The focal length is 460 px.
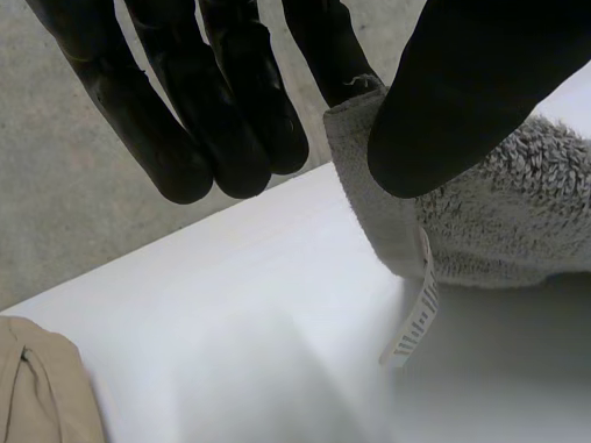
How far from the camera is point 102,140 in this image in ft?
1.978

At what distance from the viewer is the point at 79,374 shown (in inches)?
11.95

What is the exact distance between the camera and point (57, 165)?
0.595 m

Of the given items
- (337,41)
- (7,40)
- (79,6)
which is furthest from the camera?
(7,40)

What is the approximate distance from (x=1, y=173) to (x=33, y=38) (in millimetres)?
175

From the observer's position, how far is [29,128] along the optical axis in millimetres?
572

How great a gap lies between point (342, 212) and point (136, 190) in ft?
0.981

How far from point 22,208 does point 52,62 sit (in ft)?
0.641

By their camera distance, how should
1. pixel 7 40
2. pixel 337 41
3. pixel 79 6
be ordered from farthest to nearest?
pixel 7 40
pixel 337 41
pixel 79 6

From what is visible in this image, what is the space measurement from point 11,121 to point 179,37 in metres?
0.556

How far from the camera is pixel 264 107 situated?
13.2cm

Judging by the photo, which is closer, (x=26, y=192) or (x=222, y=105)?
(x=222, y=105)

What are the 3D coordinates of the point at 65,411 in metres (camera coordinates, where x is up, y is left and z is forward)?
(-0.109, 0.132, 0.265)

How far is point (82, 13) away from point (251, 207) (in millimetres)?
542

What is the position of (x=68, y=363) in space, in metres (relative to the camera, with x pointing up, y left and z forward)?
(-0.097, 0.155, 0.312)

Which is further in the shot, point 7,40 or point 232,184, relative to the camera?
point 7,40

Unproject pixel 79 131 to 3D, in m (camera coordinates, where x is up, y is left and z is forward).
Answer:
(0.118, 0.283, 0.591)

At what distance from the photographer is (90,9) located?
10.5cm

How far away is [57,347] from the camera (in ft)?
1.084

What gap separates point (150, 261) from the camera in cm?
60.8

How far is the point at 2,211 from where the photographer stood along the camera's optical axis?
1.940 ft

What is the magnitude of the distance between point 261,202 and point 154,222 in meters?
0.158

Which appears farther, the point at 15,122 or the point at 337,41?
the point at 15,122
